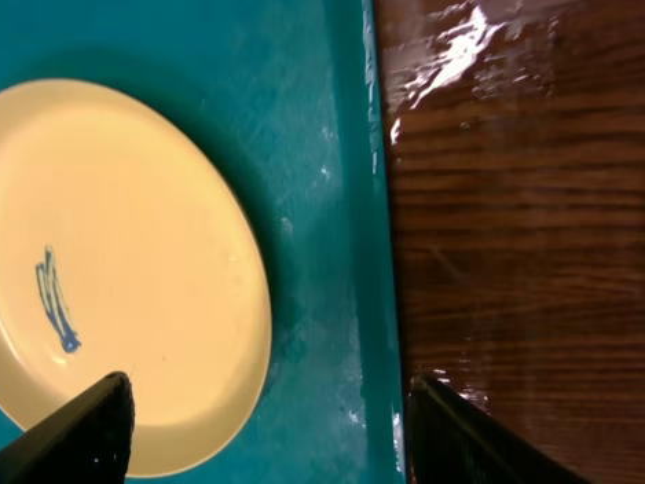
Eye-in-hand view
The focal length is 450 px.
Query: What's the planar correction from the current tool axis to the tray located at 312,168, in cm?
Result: right by 1.7 and up by 2.2
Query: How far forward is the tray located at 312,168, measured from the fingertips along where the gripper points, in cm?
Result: 9.7
